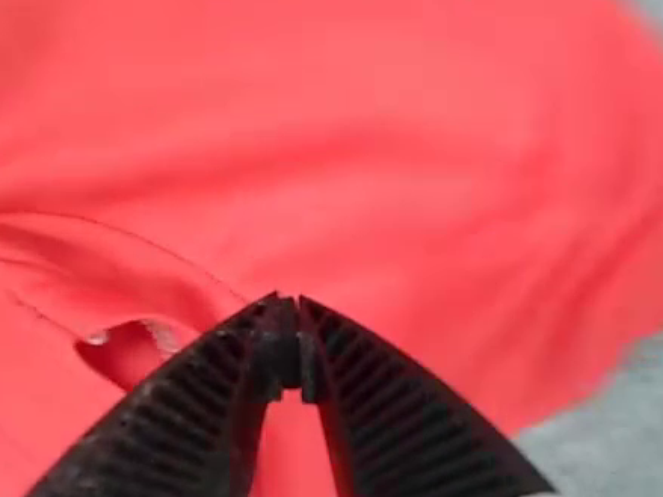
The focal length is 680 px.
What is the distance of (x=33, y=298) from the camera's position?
17.5 centimetres

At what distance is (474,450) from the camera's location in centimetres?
9.2

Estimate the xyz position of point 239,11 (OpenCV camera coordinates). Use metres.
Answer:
(-0.021, -0.055, 0.158)

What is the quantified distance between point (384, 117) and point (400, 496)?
0.346ft

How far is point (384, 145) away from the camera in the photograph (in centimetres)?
17.2

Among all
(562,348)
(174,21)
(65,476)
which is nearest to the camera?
(65,476)

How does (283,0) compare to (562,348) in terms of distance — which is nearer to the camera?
(283,0)

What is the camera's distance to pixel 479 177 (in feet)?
0.58

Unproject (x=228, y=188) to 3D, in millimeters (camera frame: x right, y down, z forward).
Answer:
(-26, -15, 173)

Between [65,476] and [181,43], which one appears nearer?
[65,476]

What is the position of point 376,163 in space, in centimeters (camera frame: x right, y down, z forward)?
(1.2, -2.2, 17.4)

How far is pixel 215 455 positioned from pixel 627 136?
137mm

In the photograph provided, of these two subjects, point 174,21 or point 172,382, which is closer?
point 172,382

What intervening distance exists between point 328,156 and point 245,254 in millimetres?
34

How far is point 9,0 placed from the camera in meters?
0.15

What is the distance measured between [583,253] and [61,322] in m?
0.14

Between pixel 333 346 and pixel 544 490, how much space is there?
44 millimetres

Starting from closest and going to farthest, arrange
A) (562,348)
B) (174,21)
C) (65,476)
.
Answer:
1. (65,476)
2. (174,21)
3. (562,348)

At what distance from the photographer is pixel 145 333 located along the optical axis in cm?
18.4

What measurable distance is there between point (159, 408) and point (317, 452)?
0.11m

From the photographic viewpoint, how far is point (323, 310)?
0.13 metres

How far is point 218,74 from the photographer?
16.3 cm

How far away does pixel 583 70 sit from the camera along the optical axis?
16.9cm
